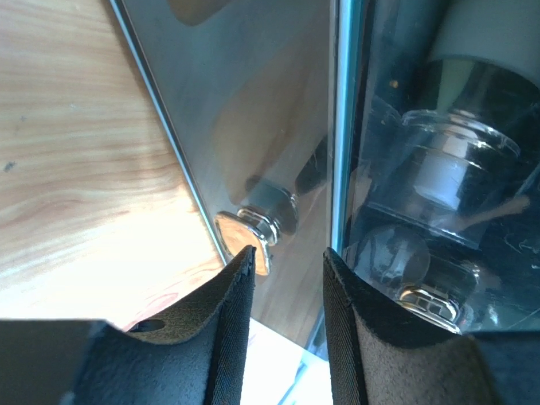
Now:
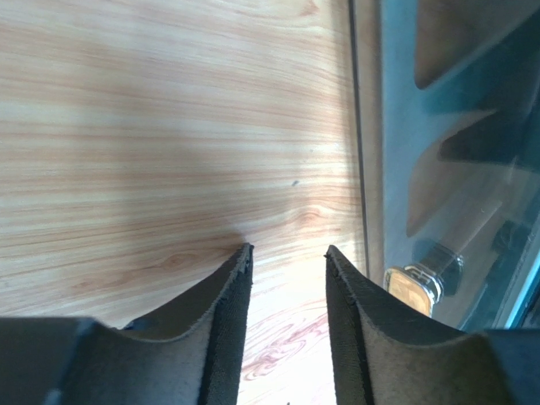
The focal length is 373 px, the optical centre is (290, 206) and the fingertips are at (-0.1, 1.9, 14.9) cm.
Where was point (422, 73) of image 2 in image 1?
[190, 9]
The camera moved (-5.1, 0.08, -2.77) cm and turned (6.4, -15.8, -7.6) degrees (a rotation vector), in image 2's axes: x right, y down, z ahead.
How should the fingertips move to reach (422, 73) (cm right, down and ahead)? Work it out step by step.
Match in image 1: (190, 9)
Lens distortion: small
Without the rotation = (190, 9) rotated by (-6.4, 15.8, 7.6) degrees = (319, 60)
Parallax in x = 319 − 422 = -103 px
Pixels from centre = 319 − 290 = 29 px
Depth = (focal length × move right − pixels from centre × move ahead) ÷ parallax = (373 × (-5.1) − 29 × (-2.77)) ÷ (-103) = (-1902.3 − (-80.33)) ÷ (-103) = -1821.97 ÷ (-103) = 17.7 cm
Right of the camera = (x − centre x) × depth ÷ focal length = (422 − 290) × 17.7 ÷ 373 = 6.3 cm
Down from the camera = (y − centre y) × depth ÷ focal length = (73 − 206) × 17.7 ÷ 373 = -6.3 cm
From the fingertips = (right, down, depth) − fingertips = (6.3, -6.3, 17.7) − (-0.1, 1.9, 14.9) = (6.4, -8.2, 2.8) cm
Between the fingers? no
